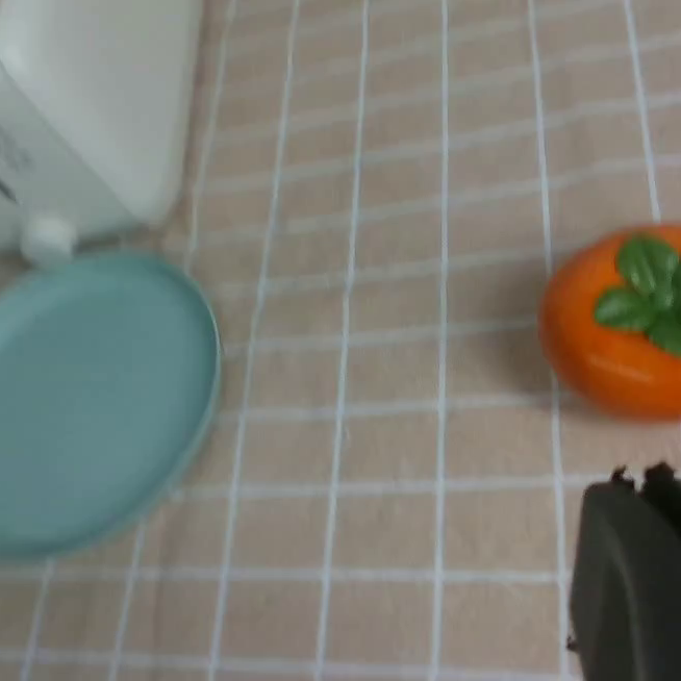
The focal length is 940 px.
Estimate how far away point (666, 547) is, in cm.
9.3
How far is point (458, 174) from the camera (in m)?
0.486
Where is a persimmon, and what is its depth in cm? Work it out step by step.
Location: (665, 321)
Endpoints: (668, 225), (668, 419)
Span in pixels = 419 - 225 = 194 px
Actual span ≈ 7.3 cm
Distance from the camera = focal length · actual span / span in pixels = 940 · 7.3 / 194 = 35.4 cm
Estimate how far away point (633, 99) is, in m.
0.466
